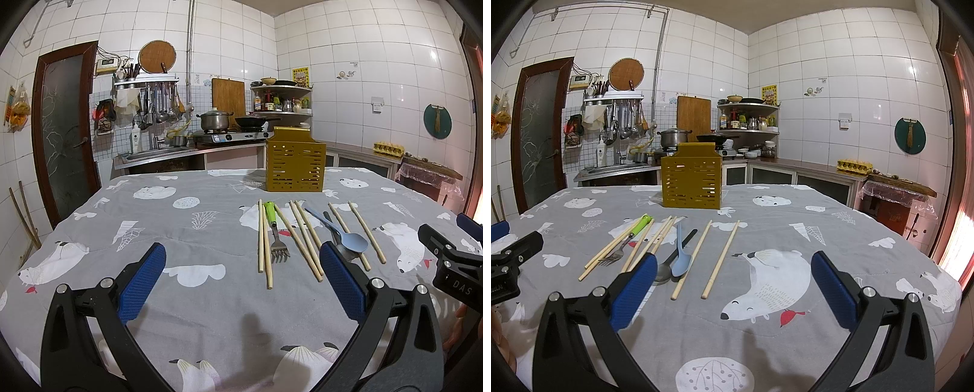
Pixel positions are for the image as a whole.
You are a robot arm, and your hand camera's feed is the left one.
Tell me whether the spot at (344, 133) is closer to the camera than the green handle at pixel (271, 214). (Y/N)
N.
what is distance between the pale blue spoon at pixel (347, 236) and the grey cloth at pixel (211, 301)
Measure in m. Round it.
Approximately 0.23 metres.
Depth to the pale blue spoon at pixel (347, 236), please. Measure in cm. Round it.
The camera is 26 centimetres from the pale blue spoon at pixel (347, 236).
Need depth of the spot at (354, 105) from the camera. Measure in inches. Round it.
It's about 63 inches away.
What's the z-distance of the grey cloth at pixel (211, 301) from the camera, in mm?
It's about 171 millimetres away.
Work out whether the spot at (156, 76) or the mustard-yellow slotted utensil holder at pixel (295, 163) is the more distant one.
The spot at (156, 76) is the farther one.
